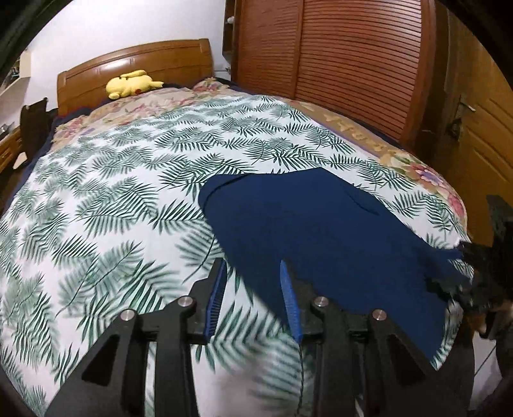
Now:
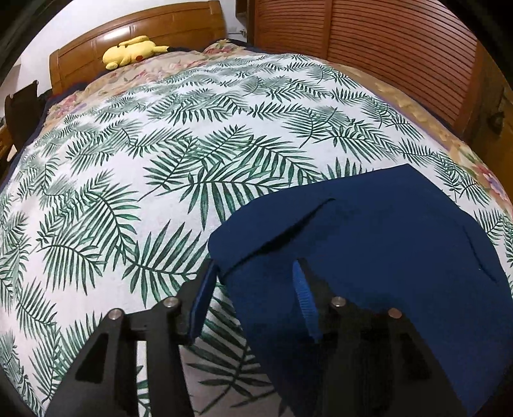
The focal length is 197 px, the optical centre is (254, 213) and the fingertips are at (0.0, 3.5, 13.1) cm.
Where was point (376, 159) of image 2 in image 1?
[302, 168]
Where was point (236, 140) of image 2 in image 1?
[213, 162]
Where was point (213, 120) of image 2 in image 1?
[200, 149]
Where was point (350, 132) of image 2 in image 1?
[288, 153]
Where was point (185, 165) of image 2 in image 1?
[183, 174]
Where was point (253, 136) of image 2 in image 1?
[224, 159]
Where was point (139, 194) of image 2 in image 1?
[156, 188]
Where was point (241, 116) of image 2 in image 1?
[218, 147]
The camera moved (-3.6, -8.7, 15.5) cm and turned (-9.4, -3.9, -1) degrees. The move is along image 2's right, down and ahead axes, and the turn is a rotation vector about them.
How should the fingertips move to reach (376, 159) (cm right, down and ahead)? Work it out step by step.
Same point in image 1: (302, 168)
Lens distortion: too large to triangulate
Depth by eye ≈ 23.2 cm
Right of the camera ≈ 17.2 cm
Down from the camera ≈ -7.6 cm
From the fingertips = (right, down, depth) − fingertips = (17.2, -7.6, 23.2) − (0.0, 3.5, 13.1) = (17.2, -11.1, 10.1) cm
Between the fingers? no
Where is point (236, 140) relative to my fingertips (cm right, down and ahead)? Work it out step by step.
Same point in image 1: (213, 162)
Lens distortion: small
Corrected for the turn = (213, 162) rotated by (9.4, 3.9, 1) degrees = (226, 126)
Parallax in y = 126 − 140 = -14 px
Pixels from centre = 126 − 213 = -87 px
Depth = (focal length × move down − pixels from centre × move ahead) ÷ parallax = (197 × (-8.7) − (-87) × 15.5) ÷ (-14) = (-1713.9 − (-1348.5)) ÷ (-14) = -365.4 ÷ (-14) = 26.1 cm
Right of the camera ≈ -2.5 cm
Down from the camera ≈ -10.2 cm
From the fingertips = (right, down, depth) − fingertips = (-2.5, -10.2, 26.1) − (0.0, 3.5, 13.1) = (-2.5, -13.7, 13.0) cm
Between the fingers? no
